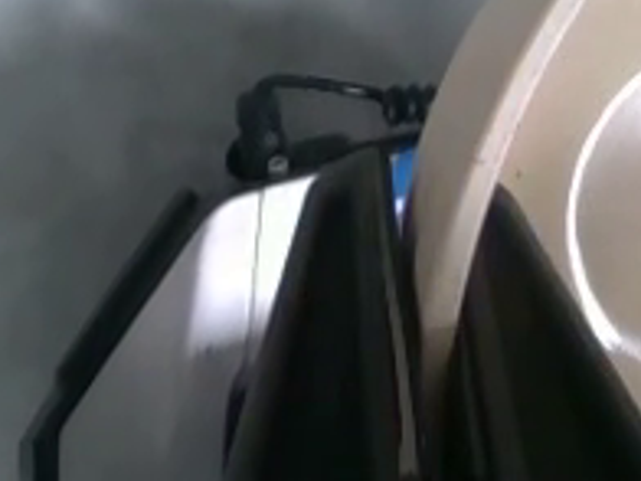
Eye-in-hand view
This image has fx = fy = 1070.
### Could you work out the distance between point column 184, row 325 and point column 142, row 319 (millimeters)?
20 millimetres

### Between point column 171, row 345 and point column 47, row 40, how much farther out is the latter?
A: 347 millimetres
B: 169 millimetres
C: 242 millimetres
B

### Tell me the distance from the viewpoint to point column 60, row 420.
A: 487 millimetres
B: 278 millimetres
A

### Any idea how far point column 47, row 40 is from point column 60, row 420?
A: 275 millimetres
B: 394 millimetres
A

